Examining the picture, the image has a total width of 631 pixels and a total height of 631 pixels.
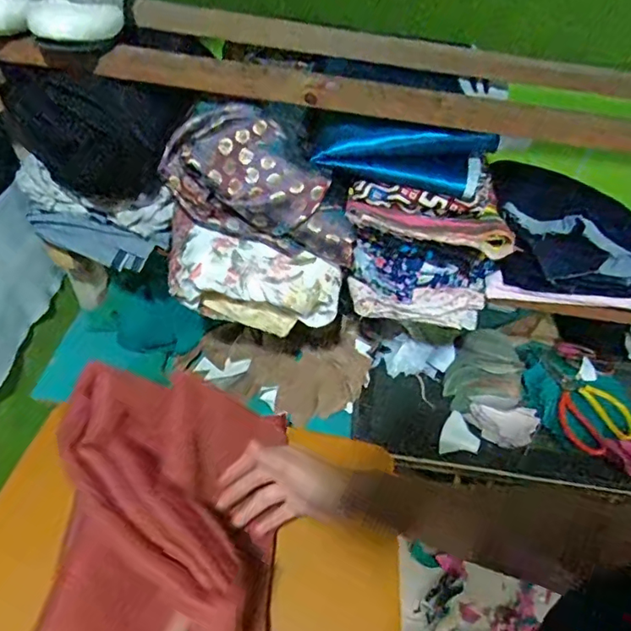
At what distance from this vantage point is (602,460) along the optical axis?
798 millimetres

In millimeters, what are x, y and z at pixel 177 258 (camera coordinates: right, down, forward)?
(-165, -68, 612)

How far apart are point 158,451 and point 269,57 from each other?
517 millimetres

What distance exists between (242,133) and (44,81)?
218 millimetres

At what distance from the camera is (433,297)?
659 mm

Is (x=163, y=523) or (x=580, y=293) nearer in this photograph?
(x=163, y=523)

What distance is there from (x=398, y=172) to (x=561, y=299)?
0.940 feet

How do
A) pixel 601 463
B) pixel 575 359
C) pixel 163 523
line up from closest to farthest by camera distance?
pixel 163 523, pixel 601 463, pixel 575 359

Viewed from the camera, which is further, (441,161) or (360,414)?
(360,414)

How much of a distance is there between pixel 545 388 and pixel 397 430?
0.267 m

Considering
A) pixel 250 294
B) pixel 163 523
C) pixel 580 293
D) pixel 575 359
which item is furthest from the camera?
pixel 575 359

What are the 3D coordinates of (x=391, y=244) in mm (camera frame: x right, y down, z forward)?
(90, -85, 613)

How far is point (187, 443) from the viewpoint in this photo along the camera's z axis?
53.9 cm

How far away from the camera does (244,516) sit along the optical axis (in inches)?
19.84

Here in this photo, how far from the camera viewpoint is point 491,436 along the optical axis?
808 mm

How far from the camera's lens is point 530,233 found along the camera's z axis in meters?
0.642

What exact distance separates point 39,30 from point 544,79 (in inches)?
24.19

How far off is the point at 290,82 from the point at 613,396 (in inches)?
29.11

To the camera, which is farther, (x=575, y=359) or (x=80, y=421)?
(x=575, y=359)

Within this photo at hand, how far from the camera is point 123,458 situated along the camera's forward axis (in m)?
0.474

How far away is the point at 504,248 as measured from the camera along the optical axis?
1.942 feet

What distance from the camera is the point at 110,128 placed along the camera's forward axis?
584mm

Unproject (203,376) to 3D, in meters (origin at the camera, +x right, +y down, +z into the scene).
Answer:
(-0.184, 0.101, 0.845)
